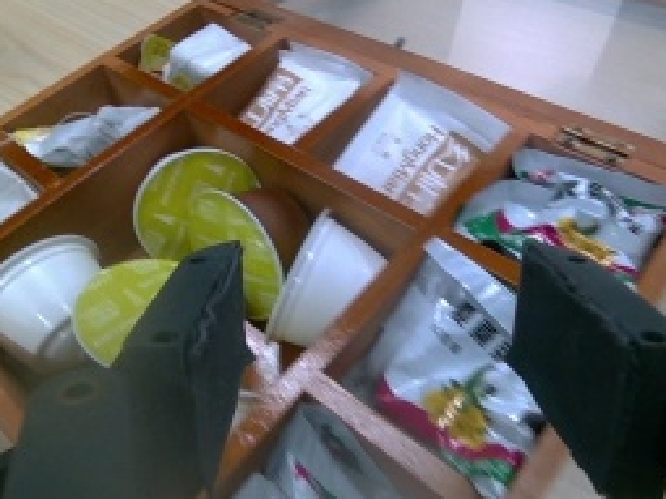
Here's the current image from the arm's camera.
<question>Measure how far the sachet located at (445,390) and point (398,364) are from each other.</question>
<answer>1.8 cm</answer>
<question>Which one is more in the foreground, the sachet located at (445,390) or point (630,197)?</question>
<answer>The sachet located at (445,390)</answer>
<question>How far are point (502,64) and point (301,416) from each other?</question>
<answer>23.8 cm</answer>
